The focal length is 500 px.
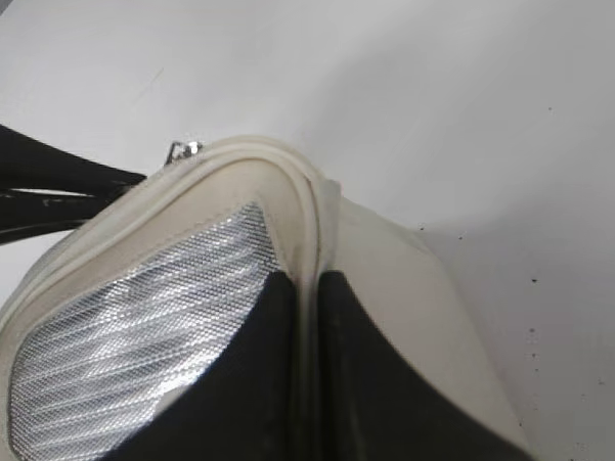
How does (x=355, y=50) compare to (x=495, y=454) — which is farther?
(x=355, y=50)

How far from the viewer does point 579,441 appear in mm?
194

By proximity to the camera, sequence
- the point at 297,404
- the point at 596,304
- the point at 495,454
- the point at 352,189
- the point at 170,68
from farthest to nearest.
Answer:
the point at 170,68
the point at 352,189
the point at 596,304
the point at 297,404
the point at 495,454

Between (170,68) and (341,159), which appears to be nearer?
(341,159)

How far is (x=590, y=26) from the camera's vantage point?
20.3 centimetres

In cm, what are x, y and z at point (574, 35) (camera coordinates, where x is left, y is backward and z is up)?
(-11.1, -20.6, 8.1)

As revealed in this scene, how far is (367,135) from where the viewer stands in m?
0.25

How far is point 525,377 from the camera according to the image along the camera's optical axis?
205mm

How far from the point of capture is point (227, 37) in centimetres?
31.1

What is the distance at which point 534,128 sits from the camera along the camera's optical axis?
8.31 inches

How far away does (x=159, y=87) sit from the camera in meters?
0.34

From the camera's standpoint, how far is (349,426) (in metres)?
0.07

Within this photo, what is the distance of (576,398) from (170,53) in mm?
304

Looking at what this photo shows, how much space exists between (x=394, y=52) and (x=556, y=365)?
160mm

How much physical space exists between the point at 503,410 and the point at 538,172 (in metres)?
0.10

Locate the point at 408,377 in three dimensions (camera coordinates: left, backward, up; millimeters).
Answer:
(-15, -77, -22)

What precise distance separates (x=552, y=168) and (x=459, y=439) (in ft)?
0.57

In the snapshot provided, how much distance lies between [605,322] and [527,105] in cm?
9.3

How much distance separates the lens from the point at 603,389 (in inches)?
7.49

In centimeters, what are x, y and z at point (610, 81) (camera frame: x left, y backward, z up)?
(-12.0, -19.8, 5.9)

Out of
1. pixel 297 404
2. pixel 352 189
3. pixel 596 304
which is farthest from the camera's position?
pixel 352 189

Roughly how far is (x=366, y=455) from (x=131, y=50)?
364 millimetres
